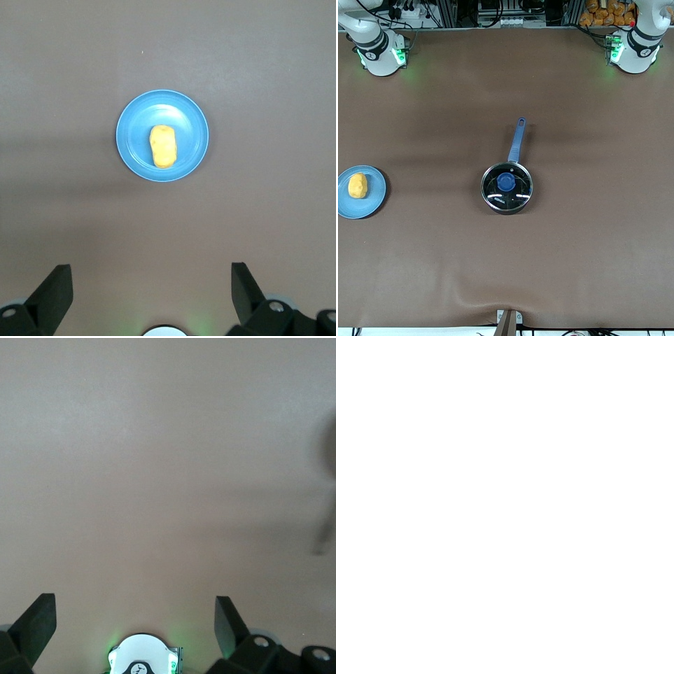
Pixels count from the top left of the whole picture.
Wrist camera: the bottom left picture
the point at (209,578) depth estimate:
69 centimetres.
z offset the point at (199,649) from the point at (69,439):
12 centimetres.
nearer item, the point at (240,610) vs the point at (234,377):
The point at (234,377).
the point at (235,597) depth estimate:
70 centimetres.
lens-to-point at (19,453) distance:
61 centimetres.
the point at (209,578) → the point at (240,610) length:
12 centimetres.
